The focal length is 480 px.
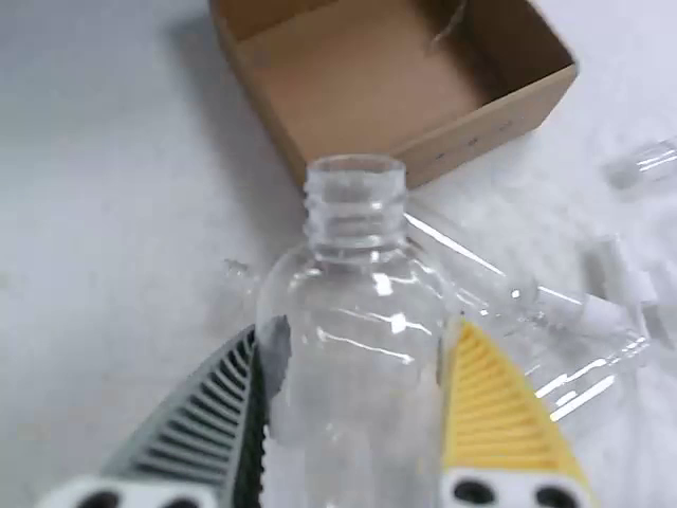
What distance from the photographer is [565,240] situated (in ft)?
0.906

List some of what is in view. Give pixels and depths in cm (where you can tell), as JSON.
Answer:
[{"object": "brown cardboard box", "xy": [507, 100], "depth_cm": 24.2}, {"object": "clear plastic bottle", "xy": [353, 282]}]

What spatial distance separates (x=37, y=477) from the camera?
229mm

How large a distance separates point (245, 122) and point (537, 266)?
0.196 meters

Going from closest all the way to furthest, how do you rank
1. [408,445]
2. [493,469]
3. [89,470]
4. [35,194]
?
[493,469] < [408,445] < [89,470] < [35,194]

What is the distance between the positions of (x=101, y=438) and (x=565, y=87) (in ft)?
0.990

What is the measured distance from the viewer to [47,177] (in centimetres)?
28.7

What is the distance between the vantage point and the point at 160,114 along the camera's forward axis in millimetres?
304

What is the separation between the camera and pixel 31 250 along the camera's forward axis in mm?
270

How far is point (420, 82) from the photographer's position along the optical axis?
1.022 ft

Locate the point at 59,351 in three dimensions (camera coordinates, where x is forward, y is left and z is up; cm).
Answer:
(25.1, 14.7, -5.1)

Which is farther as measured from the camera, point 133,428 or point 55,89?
point 55,89

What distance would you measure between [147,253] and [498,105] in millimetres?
205

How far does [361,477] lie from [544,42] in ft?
0.794

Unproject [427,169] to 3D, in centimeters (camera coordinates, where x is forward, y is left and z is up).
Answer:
(26.9, -4.9, 4.8)

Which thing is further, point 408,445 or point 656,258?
point 656,258

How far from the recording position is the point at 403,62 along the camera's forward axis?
316mm

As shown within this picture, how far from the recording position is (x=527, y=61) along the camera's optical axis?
10.75 inches
